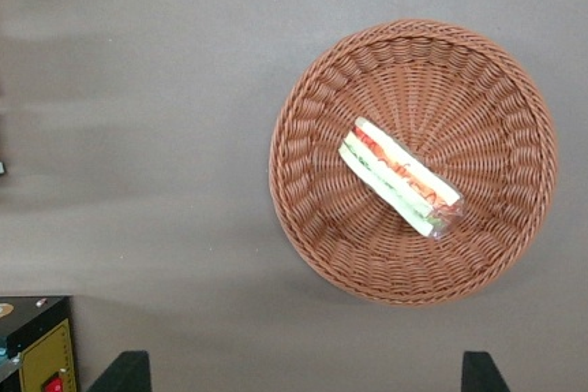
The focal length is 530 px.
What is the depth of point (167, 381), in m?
0.634
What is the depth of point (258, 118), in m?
0.589
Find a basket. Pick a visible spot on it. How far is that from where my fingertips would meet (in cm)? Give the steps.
Where the fingertips would meet: pixel (311, 359), depth ≈ 16.3 cm
Basket: pixel (438, 86), depth ≈ 57.2 cm
Forward = object depth - fingertip depth = 57.2 - 16.3 = 40.9 cm
Right of the fingertips ≈ 10.8 cm
Down from the fingertips ≈ -16.4 cm
Straight-line distance = sqrt(forward^2 + right^2 + down^2) = sqrt(40.9^2 + 10.8^2 + (-16.4)^2) = 45.4 cm
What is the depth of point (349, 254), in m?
0.590
